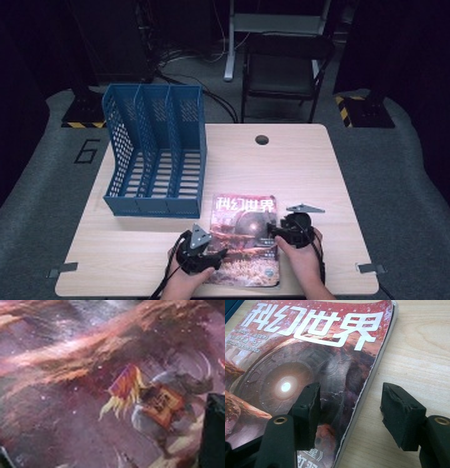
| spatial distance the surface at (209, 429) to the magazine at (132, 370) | 4 cm |
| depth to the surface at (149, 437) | 12 cm |
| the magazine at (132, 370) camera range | 13 cm |
